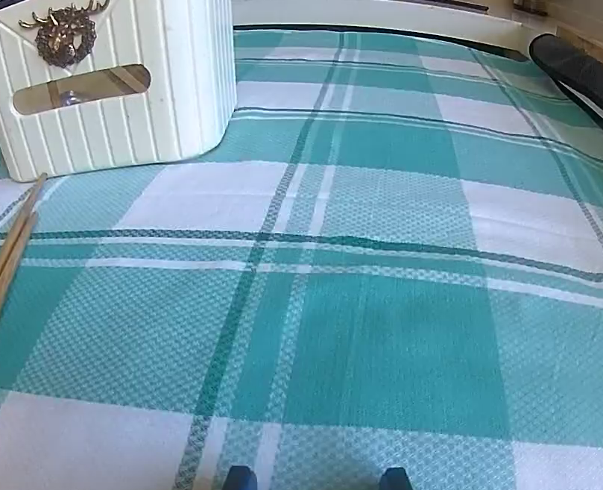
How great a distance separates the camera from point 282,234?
213 millimetres

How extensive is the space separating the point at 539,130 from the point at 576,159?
2.09 inches

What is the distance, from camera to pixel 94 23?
221 millimetres

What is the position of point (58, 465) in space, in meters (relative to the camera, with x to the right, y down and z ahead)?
(-0.079, 0.065, 0.118)

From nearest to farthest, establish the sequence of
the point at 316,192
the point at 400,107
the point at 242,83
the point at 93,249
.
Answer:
the point at 93,249 → the point at 316,192 → the point at 400,107 → the point at 242,83

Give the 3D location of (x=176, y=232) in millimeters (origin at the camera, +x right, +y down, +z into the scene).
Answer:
(-60, -8, 218)

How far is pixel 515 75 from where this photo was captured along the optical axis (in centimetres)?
51.1

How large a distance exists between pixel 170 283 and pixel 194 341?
3.7 centimetres

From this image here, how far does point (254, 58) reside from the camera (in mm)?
503

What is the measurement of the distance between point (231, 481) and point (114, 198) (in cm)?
19.5

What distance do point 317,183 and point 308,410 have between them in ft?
0.48

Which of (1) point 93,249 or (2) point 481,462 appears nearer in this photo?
(2) point 481,462

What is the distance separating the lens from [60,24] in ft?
0.72

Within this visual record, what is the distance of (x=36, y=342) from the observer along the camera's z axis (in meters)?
0.16

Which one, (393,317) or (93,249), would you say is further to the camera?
(93,249)

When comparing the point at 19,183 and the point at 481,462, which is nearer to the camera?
the point at 481,462

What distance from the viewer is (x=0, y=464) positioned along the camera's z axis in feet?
0.38

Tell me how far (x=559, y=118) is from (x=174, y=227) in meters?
0.37

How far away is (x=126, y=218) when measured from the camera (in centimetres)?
23.1

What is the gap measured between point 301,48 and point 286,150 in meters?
0.32

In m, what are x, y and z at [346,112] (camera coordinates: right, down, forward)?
(0.034, -0.106, 0.350)

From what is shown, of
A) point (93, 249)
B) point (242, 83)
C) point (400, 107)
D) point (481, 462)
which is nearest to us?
point (481, 462)

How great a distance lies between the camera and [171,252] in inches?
8.03
